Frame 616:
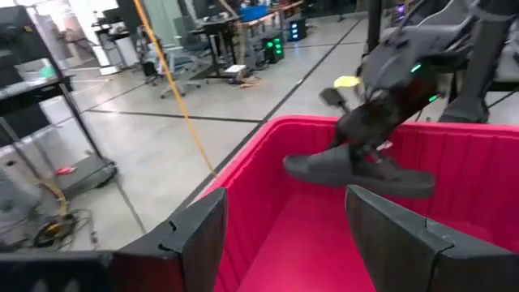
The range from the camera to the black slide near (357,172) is 16.1 inches.
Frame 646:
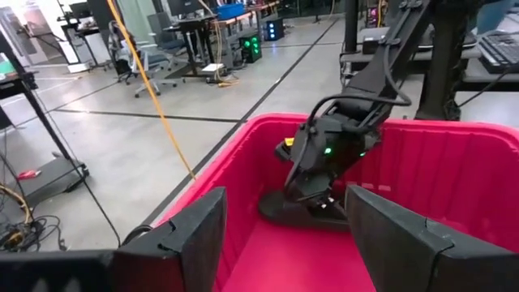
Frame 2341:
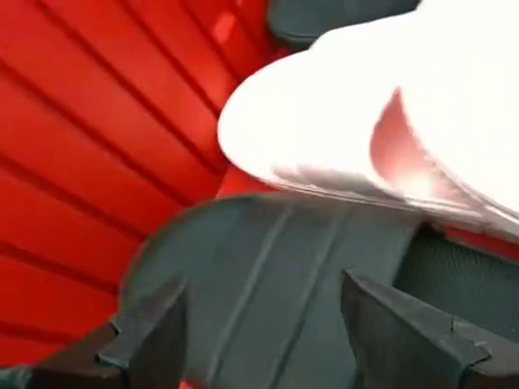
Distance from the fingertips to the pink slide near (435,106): 3.8 inches.
